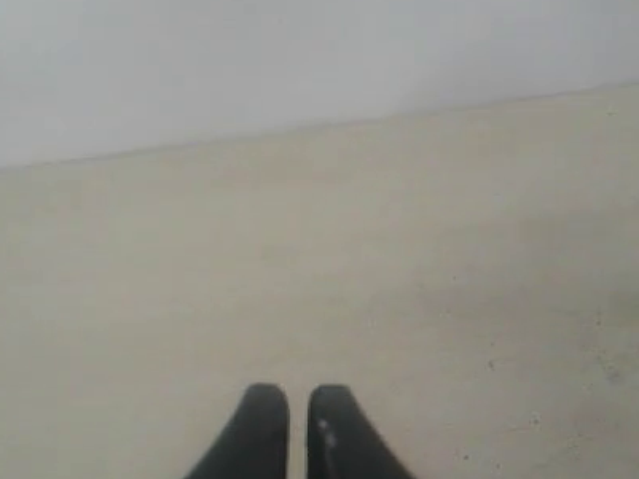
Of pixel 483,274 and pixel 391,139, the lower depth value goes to pixel 483,274.
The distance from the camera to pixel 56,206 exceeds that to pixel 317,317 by 175 mm.
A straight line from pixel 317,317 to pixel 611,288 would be 151 mm long.
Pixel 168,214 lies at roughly 555 mm from the camera.
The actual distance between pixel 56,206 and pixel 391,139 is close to 260 mm.
